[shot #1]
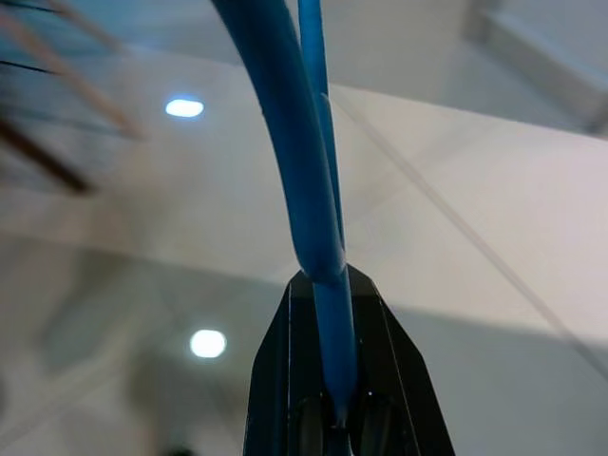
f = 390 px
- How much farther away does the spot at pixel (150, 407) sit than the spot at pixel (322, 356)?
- approx. 71.4cm
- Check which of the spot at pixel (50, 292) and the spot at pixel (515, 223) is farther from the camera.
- the spot at pixel (50, 292)
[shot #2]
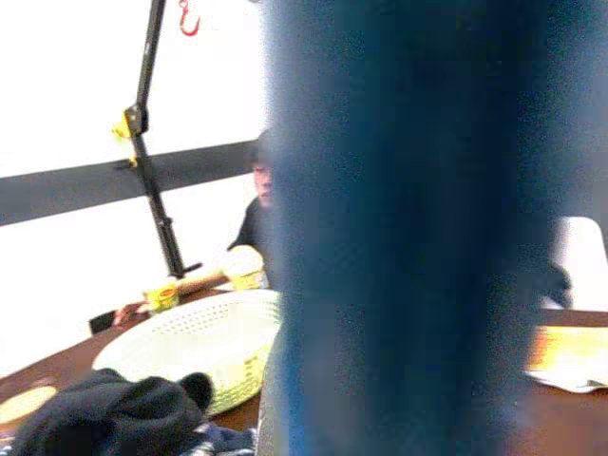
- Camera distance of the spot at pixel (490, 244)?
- approx. 7.7cm
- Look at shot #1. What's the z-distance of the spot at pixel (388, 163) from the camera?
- approx. 89.5cm
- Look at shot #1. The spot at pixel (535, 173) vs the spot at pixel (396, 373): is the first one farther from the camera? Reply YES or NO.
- YES
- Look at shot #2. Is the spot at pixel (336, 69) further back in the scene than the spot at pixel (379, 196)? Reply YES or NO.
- YES
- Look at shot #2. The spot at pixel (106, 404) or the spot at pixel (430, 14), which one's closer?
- the spot at pixel (430, 14)
